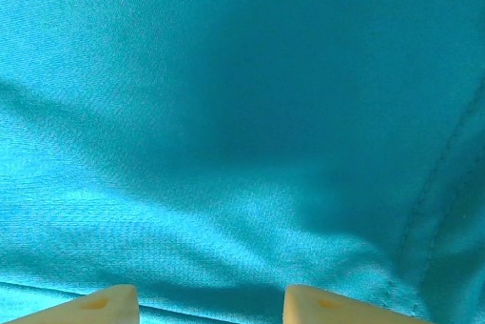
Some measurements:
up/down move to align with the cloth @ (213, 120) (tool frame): 1.4 in up
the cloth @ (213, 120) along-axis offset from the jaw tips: 1.3 in
